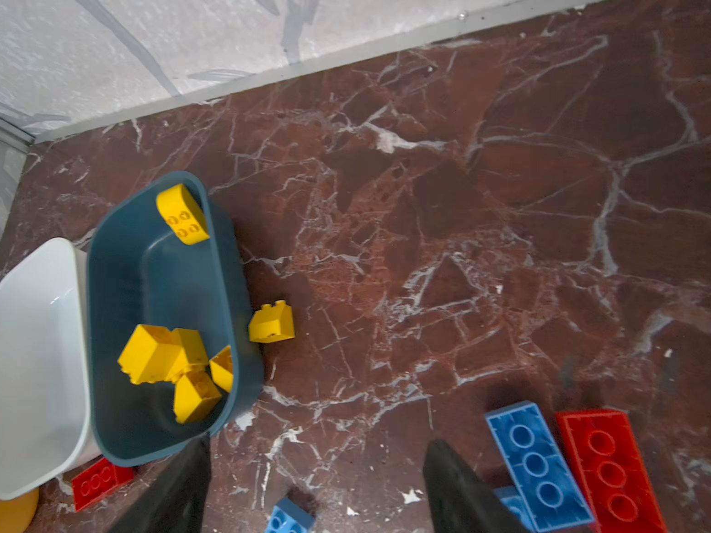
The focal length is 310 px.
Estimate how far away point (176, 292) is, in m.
0.363
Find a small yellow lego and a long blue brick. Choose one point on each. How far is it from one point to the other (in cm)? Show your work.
Small yellow lego: pixel (176, 204), depth ~ 32.1 cm
Long blue brick: pixel (545, 482), depth ~ 19.2 cm
Gap in the image plane ~ 34.4 cm
Depth gap = 32.1 - 19.2 = 12.9 cm
Distance = sqrt(gap in the image plane**2 + depth gap**2) = sqrt(34.4**2 + 12.9**2) = 36.7 cm
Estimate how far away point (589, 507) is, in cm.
18.3
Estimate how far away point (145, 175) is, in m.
0.439
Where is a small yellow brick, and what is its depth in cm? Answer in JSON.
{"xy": [221, 362], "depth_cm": 29.1}
